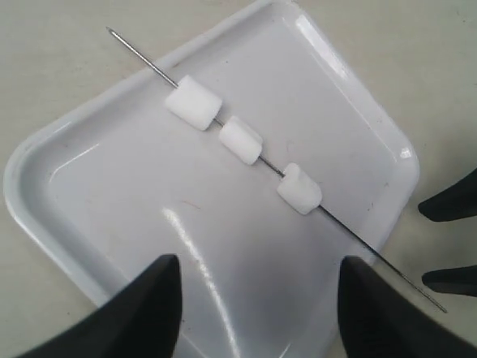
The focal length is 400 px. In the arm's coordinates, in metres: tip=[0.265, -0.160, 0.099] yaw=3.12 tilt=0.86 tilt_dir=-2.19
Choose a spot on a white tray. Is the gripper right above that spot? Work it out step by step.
White tray: at (117, 186)
Spot straight below the gripper: (144, 294)
Offset right in the image: about -0.020 m
Offset up in the image: about 0.056 m
Image right, in the arm's axes = (cos(yaw), sin(yaw)) = (cos(3.12), sin(3.12)) = (-1.000, 0.022)
Image up, in the arm's axes = (-sin(yaw), cos(yaw)) = (-0.022, -1.000)
Move = offset right * image right + offset up * image up = -0.020 * (-1.000, 0.022) + 0.056 * (-0.022, -1.000) = (0.019, -0.056) m
New position = tip + move = (0.265, -0.160) + (0.019, -0.056) = (0.284, -0.216) m
Distance to move = sqrt(0.019^2 + (-0.056)^2) = 0.059 m
Lined up (within 0.02 m)? 0.059 >= 0.02, so no
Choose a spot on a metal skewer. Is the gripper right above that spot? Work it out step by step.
Metal skewer: at (113, 32)
Spot straight below the gripper: (144, 294)
Offset right in the image: about -0.030 m
Offset up in the image: about 0.153 m
Image right, in the arm's axes = (cos(yaw), sin(yaw)) = (cos(3.12), sin(3.12)) = (-1.000, 0.022)
Image up, in the arm's axes = (-sin(yaw), cos(yaw)) = (-0.022, -1.000)
Move = offset right * image right + offset up * image up = -0.030 * (-1.000, 0.022) + 0.153 * (-0.022, -1.000) = (0.027, -0.154) m
New position = tip + move = (0.265, -0.160) + (0.027, -0.154) = (0.292, -0.314) m
Distance to move = sqrt(0.027^2 + (-0.154)^2) = 0.156 m
Lined up (within 0.02 m)? 0.156 >= 0.02, so no
